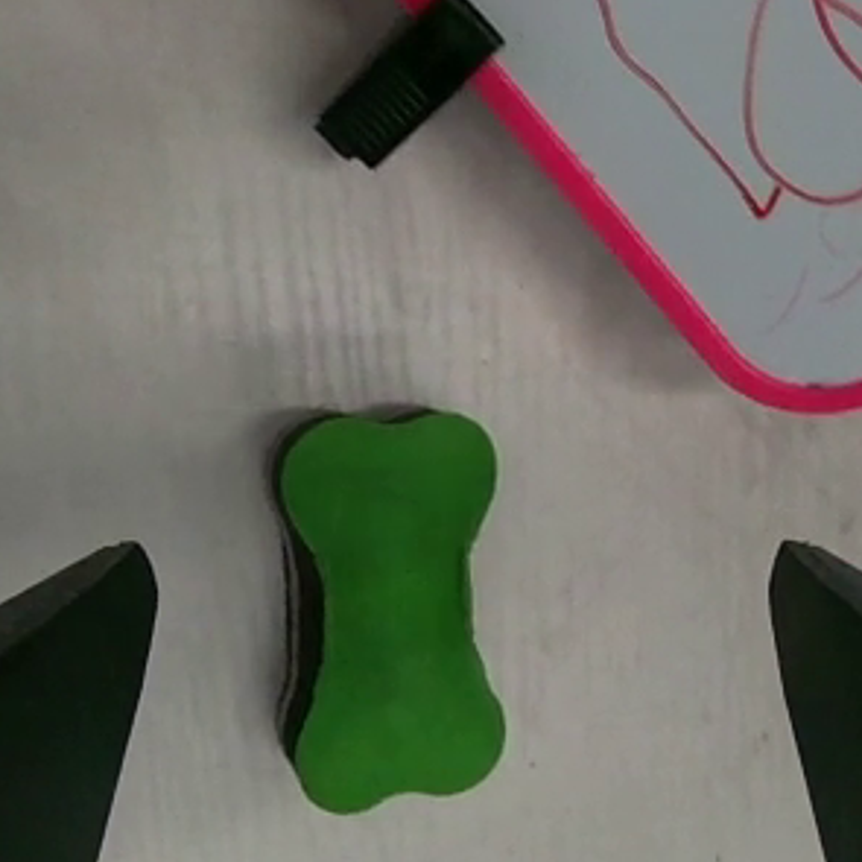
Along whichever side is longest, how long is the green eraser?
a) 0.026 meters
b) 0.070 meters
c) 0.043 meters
b)
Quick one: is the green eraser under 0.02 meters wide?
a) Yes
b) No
b)
